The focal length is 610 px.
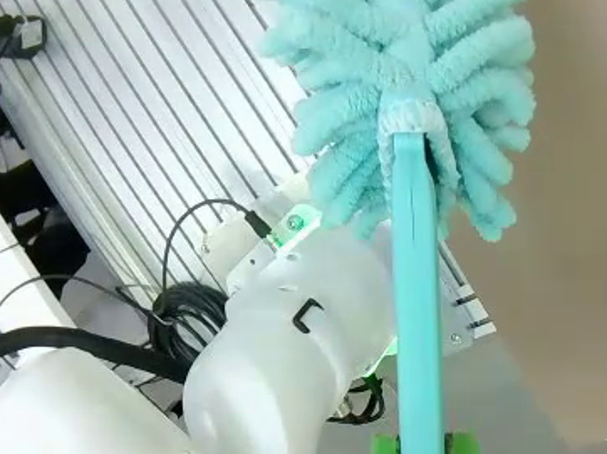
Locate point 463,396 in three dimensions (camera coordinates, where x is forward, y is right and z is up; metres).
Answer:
(1.552, 0.431, -0.458)

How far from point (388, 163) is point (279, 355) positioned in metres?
0.322

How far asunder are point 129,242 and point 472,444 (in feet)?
2.243

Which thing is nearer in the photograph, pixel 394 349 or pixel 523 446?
pixel 394 349

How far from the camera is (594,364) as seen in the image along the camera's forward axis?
1.282ft

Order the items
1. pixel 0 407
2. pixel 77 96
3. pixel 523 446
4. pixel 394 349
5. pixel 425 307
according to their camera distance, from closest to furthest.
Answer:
pixel 425 307 < pixel 0 407 < pixel 394 349 < pixel 77 96 < pixel 523 446

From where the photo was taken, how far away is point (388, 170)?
124 mm

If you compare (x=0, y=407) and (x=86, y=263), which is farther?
(x=86, y=263)

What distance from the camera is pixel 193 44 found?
1.971ft

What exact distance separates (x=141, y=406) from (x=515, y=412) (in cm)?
137.8

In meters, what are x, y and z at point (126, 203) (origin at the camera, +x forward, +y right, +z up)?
(0.730, -0.220, 0.032)

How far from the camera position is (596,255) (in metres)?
0.362

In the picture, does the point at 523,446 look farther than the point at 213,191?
Yes

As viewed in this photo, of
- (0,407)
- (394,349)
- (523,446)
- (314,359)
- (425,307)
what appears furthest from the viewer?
(523,446)

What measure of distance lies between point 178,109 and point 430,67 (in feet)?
1.807

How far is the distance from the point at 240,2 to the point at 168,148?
0.618ft

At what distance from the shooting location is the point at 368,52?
0.126 meters

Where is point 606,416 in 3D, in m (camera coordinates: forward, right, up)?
(0.403, 0.229, -0.143)

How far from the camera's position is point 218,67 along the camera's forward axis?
0.598 metres

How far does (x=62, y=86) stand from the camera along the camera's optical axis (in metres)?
0.703

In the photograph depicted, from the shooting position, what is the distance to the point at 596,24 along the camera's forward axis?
309mm

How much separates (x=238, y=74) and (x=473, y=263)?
316 millimetres

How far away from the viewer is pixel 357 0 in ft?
0.422
